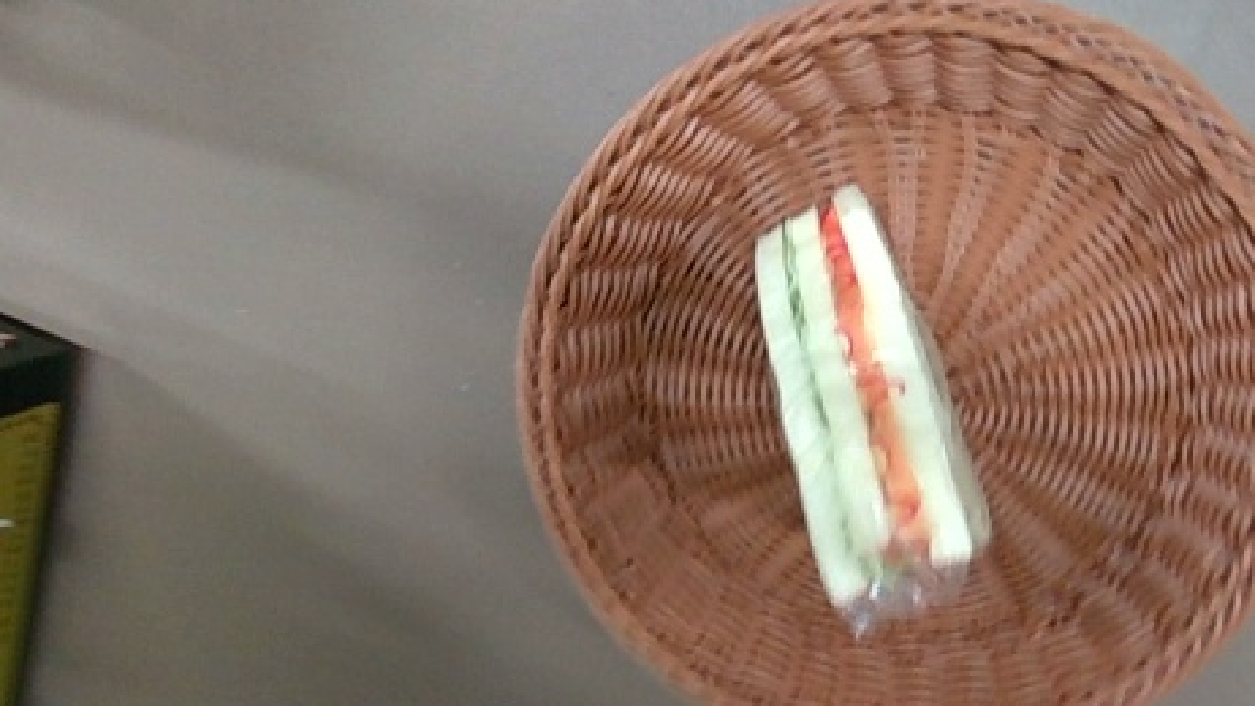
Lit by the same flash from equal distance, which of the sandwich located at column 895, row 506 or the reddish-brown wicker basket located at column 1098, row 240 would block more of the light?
the reddish-brown wicker basket
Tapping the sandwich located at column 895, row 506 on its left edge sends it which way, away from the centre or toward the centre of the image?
away from the centre
